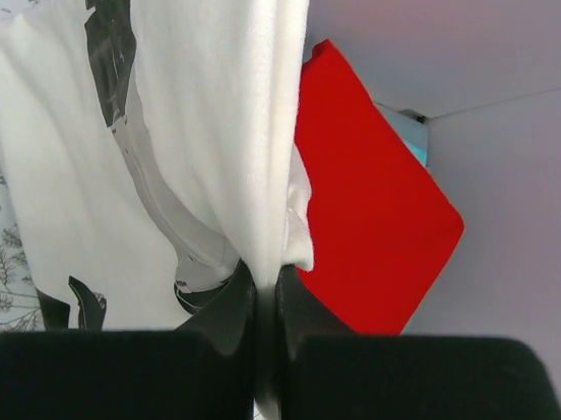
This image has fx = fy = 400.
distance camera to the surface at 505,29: 12.0 in
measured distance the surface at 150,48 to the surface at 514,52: 12.3 in
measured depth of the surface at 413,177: 15.4 in
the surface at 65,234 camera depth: 9.3 in
